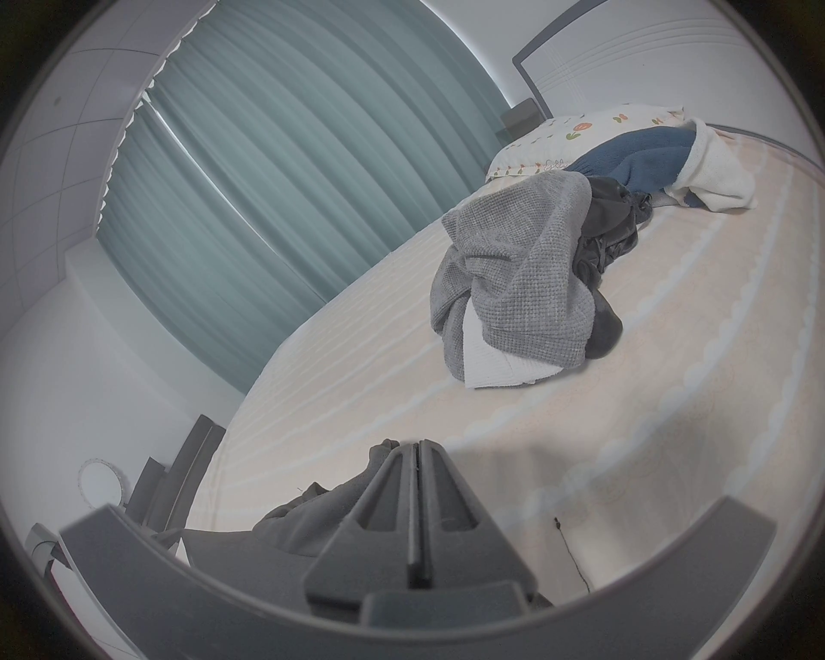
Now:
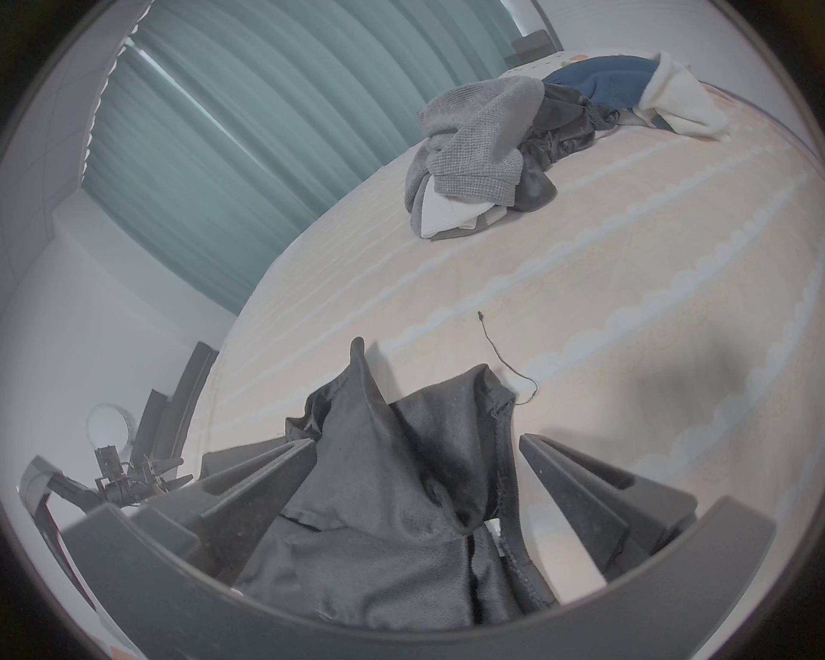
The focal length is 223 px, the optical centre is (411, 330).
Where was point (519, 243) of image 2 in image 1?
[595, 414]
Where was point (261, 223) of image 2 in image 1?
[270, 304]
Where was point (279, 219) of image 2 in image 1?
[288, 301]
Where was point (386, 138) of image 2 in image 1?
[391, 223]
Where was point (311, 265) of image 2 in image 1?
[323, 371]
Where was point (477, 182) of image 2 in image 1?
[548, 345]
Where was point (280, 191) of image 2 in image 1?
[289, 274]
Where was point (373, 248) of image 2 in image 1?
[397, 376]
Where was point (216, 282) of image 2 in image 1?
[223, 357]
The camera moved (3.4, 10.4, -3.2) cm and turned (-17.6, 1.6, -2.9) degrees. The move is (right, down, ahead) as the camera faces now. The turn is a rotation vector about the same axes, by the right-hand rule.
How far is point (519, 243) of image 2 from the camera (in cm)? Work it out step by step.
Same point in image 1: (595, 414)
Lens distortion: too large to triangulate
Depth ≈ 18.2 cm
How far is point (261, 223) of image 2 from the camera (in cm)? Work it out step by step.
Same point in image 1: (270, 304)
Lens distortion: too large to triangulate
Depth ≈ 134.6 cm
